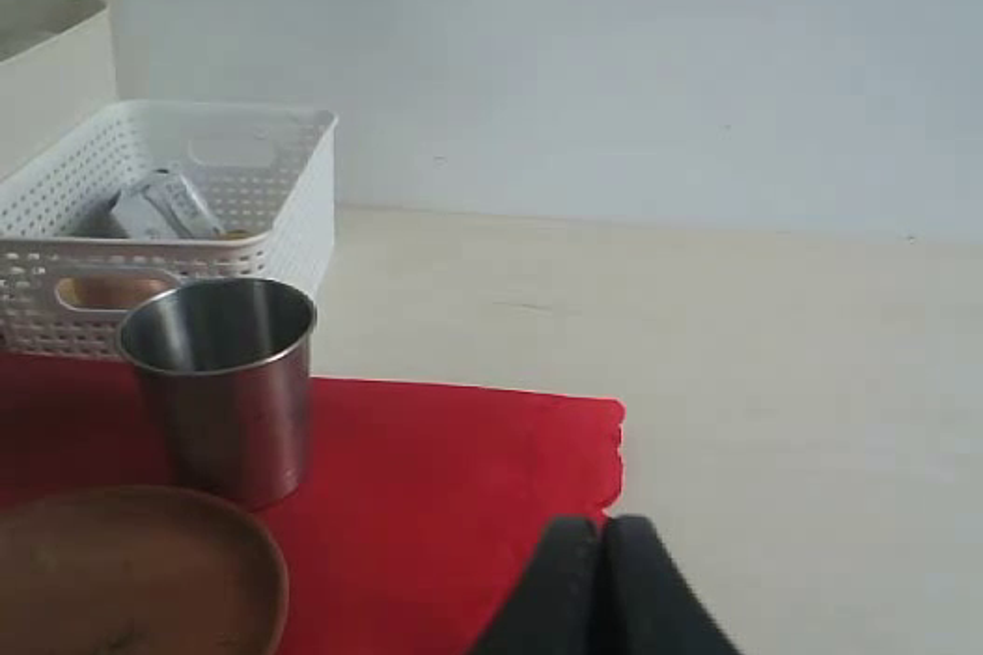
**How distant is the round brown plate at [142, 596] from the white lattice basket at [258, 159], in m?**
0.35

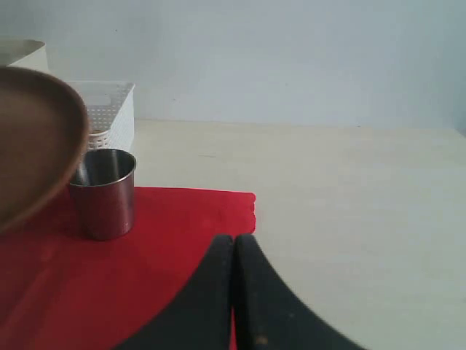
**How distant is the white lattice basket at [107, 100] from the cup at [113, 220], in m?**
0.31

